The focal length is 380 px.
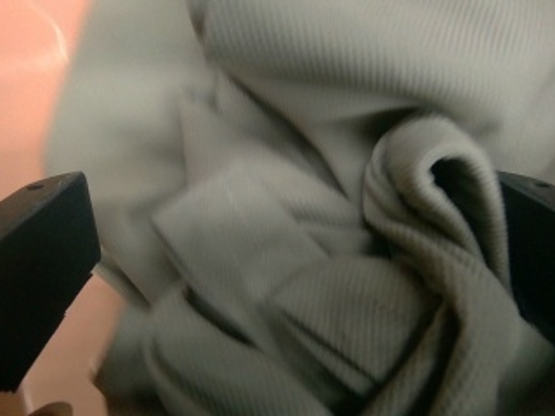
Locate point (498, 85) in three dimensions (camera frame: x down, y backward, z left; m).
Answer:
(-0.028, -0.086, -0.050)

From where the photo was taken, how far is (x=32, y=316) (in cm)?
6.3

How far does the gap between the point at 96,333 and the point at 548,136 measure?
0.134 meters

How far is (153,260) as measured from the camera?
3.95 inches

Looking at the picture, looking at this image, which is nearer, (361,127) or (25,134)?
(361,127)

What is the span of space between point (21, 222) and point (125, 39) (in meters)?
0.058

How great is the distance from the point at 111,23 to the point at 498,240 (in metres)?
0.105

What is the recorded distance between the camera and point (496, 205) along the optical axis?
0.081m

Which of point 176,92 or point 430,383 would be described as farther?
point 176,92

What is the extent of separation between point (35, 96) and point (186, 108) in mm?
52

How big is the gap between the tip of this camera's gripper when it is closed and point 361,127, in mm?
30

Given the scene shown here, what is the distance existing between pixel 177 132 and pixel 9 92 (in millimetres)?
58

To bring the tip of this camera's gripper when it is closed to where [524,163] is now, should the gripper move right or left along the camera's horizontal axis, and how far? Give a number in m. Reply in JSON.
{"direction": "right", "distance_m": 0.064}

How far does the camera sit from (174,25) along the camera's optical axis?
0.314 ft

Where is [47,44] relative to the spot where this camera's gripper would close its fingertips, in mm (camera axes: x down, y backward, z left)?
(-45, -4, 71)

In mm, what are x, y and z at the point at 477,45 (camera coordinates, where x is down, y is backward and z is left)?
(-36, -84, -44)

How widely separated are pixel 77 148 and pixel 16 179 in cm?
2.7

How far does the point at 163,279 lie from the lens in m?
0.100

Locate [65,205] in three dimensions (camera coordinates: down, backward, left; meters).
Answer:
(-0.001, -0.075, 0.043)

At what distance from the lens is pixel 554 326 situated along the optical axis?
7.1cm

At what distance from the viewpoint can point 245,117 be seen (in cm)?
9.8

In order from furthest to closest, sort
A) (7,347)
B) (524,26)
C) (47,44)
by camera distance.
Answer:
(47,44)
(524,26)
(7,347)

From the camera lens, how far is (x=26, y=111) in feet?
0.369

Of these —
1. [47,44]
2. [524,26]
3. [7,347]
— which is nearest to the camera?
[7,347]

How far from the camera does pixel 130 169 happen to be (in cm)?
10.2

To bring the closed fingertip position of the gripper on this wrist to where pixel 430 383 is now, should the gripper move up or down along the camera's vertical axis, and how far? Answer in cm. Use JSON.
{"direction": "down", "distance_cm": 3.4}
